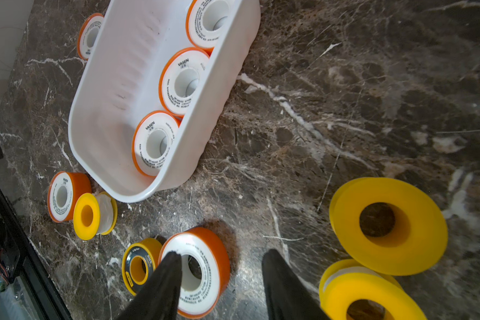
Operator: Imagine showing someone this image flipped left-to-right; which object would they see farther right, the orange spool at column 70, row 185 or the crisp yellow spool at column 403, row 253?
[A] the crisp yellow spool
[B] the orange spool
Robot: [B] the orange spool
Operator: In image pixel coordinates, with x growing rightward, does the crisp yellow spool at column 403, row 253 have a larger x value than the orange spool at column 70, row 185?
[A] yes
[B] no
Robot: [A] yes
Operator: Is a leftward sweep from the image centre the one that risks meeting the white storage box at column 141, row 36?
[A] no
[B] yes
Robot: [B] yes
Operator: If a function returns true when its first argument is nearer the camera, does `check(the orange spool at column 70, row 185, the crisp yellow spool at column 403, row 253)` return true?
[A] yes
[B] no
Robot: [B] no
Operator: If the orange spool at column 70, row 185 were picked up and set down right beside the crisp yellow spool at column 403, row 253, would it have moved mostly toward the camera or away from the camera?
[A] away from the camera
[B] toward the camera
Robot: [B] toward the camera
